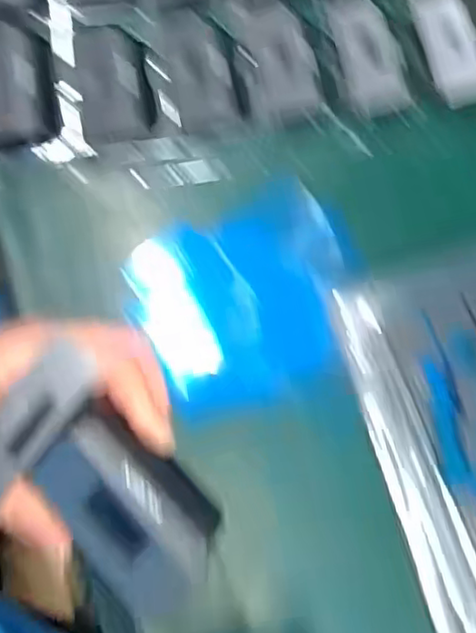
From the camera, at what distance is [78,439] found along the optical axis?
0.830ft

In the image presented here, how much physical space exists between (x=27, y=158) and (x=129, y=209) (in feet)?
0.218

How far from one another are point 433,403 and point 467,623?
0.103 meters

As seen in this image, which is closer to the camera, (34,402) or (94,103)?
(34,402)

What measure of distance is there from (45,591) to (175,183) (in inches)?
15.51

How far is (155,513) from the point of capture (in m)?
0.257

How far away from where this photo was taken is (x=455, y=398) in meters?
0.365

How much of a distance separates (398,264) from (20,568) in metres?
0.414

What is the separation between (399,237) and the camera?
0.389m

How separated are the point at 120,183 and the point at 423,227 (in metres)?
0.190

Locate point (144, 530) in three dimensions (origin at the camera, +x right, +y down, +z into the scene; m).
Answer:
(-0.036, 0.077, 0.253)

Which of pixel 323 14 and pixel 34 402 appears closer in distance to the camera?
pixel 34 402

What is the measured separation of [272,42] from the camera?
1.201 feet

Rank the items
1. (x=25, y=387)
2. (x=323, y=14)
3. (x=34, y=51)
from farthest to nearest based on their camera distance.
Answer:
(x=323, y=14)
(x=34, y=51)
(x=25, y=387)

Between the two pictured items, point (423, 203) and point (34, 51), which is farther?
point (423, 203)

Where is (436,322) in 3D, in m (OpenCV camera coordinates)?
(0.113, -0.001, 0.376)

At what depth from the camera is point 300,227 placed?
0.377 meters

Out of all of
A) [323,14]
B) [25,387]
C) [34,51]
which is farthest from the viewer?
[323,14]

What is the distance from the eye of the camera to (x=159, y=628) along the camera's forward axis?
0.411 metres

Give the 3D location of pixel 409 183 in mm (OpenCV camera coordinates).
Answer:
(109, -87, 396)

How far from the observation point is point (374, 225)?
15.27 inches

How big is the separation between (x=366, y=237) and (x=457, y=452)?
0.409ft

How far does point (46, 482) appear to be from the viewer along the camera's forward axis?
25.4cm
